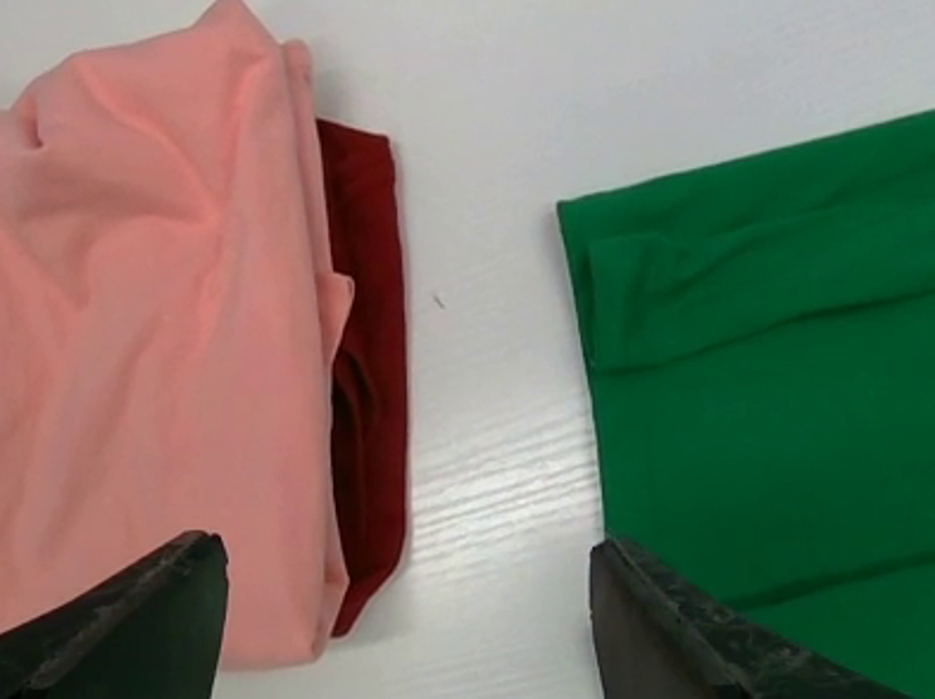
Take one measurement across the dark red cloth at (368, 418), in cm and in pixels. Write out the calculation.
Actual span ≈ 18.5 cm
Opposite edges: (360, 130), (373, 591)
Apparent span = √((373 − 360)² + (591 − 130)²) = 461 px
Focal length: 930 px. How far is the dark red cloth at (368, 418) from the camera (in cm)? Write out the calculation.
Distance = focal length × actual span ÷ apparent span = 930 × 18.5 ÷ 461 = 37.3 cm
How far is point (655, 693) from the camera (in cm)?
10.7
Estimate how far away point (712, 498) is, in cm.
34.5
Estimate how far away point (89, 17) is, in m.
0.417
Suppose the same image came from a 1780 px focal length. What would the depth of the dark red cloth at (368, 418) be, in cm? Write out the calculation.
Distance = focal length × actual span ÷ apparent span = 1780 × 18.5 ÷ 461 = 71.4 cm
